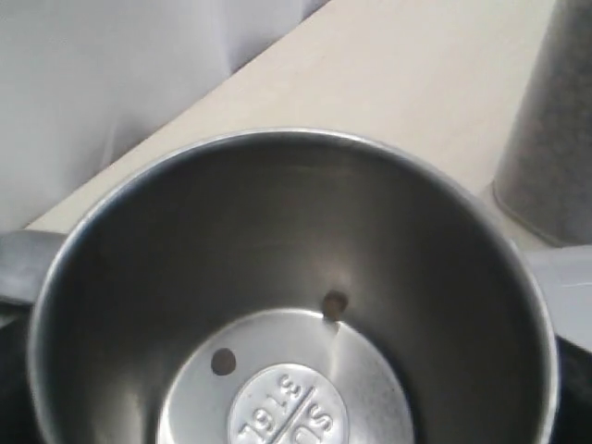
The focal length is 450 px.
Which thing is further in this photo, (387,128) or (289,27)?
(289,27)

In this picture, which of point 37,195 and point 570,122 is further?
point 37,195

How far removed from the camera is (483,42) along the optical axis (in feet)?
1.197

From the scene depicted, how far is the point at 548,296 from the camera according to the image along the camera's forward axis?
8.61 inches

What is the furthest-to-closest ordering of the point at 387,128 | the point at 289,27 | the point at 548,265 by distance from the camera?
1. the point at 289,27
2. the point at 387,128
3. the point at 548,265

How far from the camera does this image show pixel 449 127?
304 millimetres

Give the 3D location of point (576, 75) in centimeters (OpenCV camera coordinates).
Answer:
(10.7, -4.8, 17.5)

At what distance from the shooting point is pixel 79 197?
0.945ft

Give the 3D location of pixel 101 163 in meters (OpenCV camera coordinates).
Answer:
(-0.125, -0.025, 0.296)

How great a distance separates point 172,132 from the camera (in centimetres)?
32.2

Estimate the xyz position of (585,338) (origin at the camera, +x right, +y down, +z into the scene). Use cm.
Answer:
(12.9, 6.1, 20.4)

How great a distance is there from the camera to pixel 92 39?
0.250 m

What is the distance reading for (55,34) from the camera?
0.232 m

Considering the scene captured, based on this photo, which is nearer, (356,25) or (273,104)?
(273,104)

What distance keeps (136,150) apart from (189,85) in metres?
0.060

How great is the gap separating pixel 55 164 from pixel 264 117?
0.451 feet

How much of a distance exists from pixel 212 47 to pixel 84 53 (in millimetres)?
98

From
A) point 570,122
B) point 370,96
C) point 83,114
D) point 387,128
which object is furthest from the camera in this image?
point 370,96

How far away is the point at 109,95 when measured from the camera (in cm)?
27.6

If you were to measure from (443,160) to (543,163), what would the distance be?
75 millimetres

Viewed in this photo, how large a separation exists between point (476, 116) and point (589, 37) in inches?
5.72

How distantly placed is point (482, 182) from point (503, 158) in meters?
0.034

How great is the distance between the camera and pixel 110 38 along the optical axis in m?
0.258
